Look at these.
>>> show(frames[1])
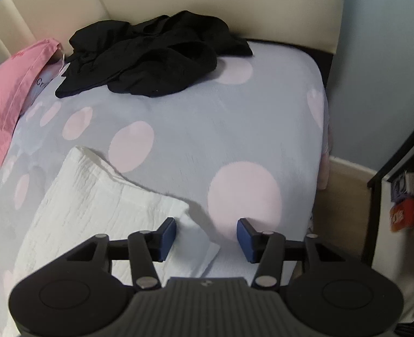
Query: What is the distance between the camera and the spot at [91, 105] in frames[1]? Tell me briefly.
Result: About 301 millimeters from the camera.
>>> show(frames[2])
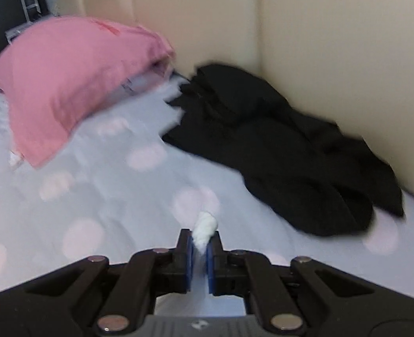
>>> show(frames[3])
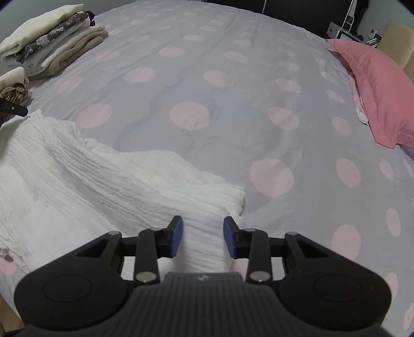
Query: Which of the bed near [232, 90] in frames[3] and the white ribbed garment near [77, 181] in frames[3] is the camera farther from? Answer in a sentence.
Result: The bed, it's more distant.
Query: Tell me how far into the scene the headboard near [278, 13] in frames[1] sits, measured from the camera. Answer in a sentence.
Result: It's about 232 millimeters away.
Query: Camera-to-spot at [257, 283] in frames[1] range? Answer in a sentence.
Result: It's roughly 55 millimeters from the lens.
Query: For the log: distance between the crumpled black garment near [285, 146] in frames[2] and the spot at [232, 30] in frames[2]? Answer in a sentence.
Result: That's roughly 244 millimeters.
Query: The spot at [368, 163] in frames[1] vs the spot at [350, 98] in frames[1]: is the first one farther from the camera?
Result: yes
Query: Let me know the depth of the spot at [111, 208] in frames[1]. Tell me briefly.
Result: Somewhere near 187 millimeters.
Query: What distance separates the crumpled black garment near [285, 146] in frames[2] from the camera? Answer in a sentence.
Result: That's 432 millimeters.
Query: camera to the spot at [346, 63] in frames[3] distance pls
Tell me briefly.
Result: About 578 millimeters.
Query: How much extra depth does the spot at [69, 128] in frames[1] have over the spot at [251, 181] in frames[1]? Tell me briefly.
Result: By about 108 millimeters.
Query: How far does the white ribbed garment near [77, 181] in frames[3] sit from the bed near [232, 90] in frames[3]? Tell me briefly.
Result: About 320 millimeters, straight-line.
